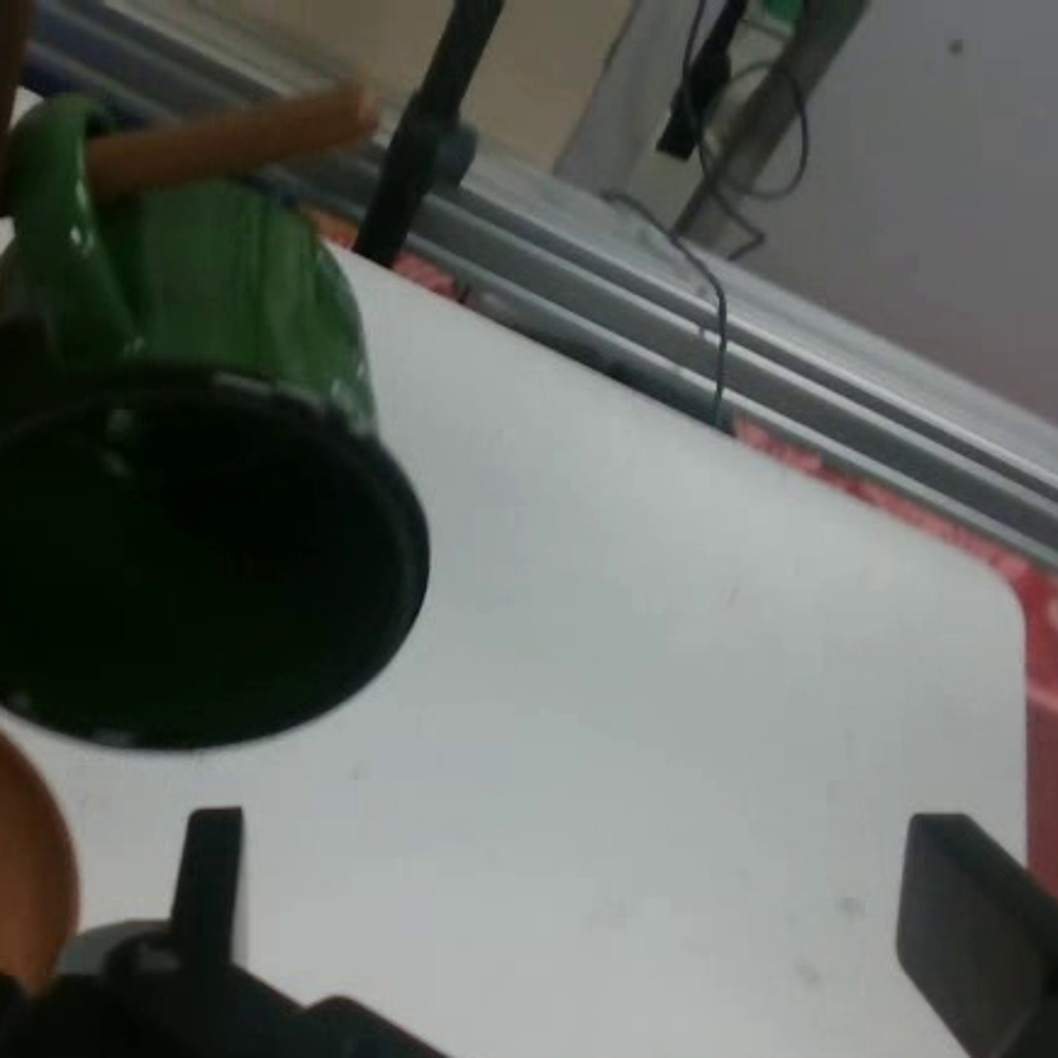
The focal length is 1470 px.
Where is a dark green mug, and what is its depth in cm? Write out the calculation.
Pixel: (169, 547)
Opposite edges: (125, 745), (260, 193)
Size in pixels = sqrt((260 - 125)^2 + (745 - 193)^2) = 568 px
Physical size: about 11.0 cm
Distance from the camera = focal length * physical size / size in pixels = 1470 * 11.0 / 568 = 28.5 cm
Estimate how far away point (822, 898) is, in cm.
57.9
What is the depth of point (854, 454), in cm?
94.8
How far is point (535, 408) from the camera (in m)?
0.716
